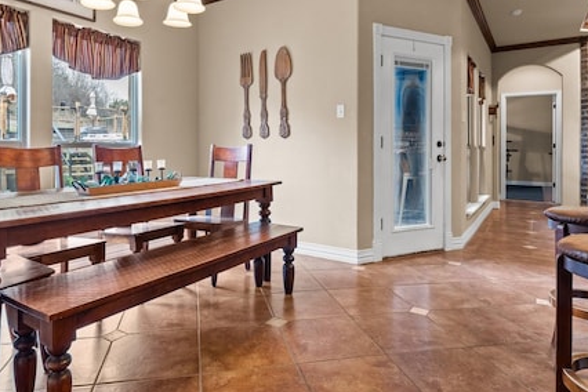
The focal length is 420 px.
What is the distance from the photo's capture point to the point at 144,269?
1910 mm

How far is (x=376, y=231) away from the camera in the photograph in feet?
12.7

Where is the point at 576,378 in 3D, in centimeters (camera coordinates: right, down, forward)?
(85, 55, 140)

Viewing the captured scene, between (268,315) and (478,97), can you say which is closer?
(268,315)

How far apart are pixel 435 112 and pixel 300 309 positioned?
8.08 ft

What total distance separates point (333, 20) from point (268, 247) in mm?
2211

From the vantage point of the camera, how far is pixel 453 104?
14.0 feet

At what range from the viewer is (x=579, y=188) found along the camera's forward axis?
6878mm

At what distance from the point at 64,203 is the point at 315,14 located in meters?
2.84

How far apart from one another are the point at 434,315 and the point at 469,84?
134 inches

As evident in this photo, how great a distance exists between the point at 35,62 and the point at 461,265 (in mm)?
3892

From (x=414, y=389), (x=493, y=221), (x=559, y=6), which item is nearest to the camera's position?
(x=414, y=389)

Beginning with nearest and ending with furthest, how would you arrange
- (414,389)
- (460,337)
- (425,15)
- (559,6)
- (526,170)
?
(414,389) → (460,337) → (425,15) → (559,6) → (526,170)

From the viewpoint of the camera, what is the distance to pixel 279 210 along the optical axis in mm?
4139

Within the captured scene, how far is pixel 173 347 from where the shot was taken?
217cm

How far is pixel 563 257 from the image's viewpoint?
1392 millimetres

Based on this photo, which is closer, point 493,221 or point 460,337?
point 460,337

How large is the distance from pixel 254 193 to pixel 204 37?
97.3 inches

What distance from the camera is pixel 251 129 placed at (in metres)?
4.25

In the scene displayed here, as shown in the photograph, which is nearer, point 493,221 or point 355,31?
point 355,31

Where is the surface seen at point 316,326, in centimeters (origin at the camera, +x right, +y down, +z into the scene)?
(12, 73, 246)

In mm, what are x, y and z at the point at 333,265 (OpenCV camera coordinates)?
(321, 582, 3683)

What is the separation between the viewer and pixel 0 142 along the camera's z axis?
2949 mm
